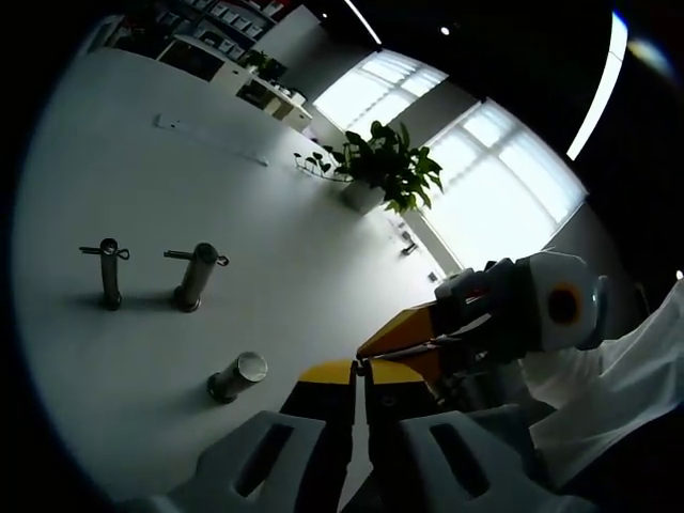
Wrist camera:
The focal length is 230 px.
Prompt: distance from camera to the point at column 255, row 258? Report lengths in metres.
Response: 0.268

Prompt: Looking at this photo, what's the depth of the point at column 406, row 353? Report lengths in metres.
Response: 0.125

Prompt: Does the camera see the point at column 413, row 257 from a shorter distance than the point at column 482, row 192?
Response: Yes.

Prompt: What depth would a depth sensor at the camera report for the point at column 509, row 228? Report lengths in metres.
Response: 1.987

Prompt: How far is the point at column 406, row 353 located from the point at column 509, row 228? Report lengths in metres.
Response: 2.482

